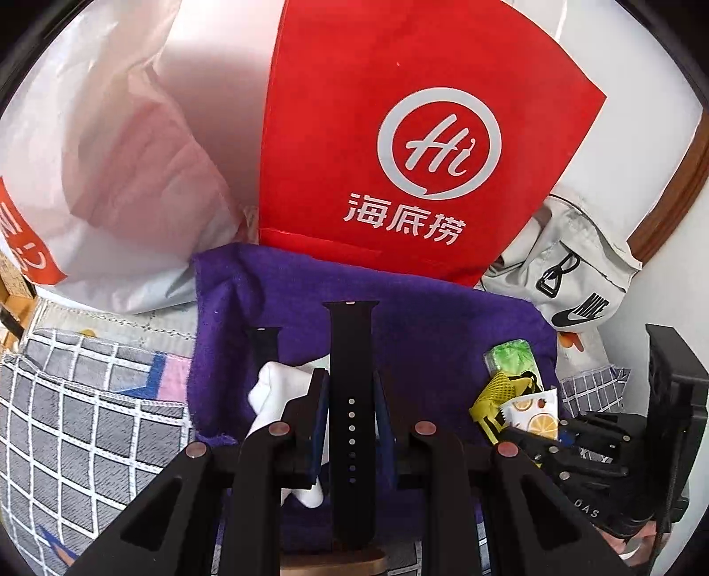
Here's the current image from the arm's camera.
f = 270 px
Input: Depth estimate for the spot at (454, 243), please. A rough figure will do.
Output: Approx. 0.22 m
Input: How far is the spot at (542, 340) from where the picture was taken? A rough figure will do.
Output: Approx. 0.25 m
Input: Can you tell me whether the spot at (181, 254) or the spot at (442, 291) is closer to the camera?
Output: The spot at (181, 254)
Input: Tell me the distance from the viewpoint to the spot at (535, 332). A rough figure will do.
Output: Approx. 0.26 m
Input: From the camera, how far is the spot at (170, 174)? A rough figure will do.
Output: Approx. 0.12 m
